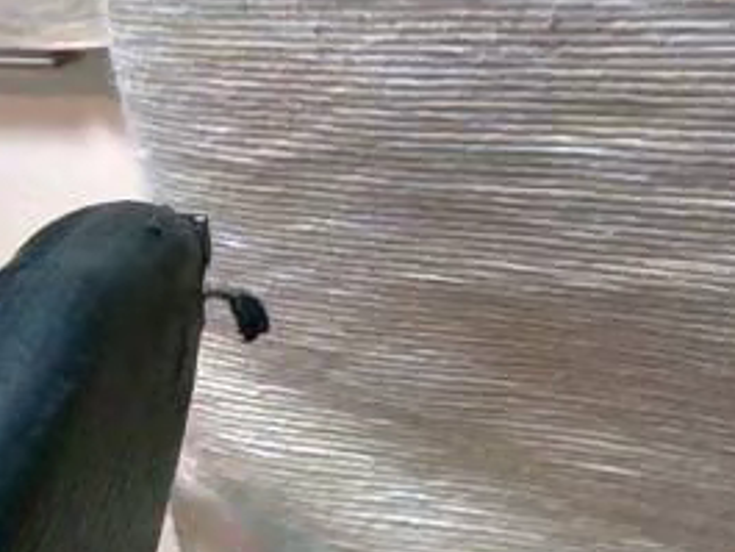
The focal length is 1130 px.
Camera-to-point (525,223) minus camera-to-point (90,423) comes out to 0.103 metres.
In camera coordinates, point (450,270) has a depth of 0.191 metres.
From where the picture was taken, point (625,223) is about 0.164 metres away.
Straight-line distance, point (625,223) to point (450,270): 0.037 metres.
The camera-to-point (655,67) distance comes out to 0.147 metres.
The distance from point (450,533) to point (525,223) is 0.082 metres.
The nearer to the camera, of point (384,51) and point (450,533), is point (384,51).
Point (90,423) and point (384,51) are 0.115 metres apart.
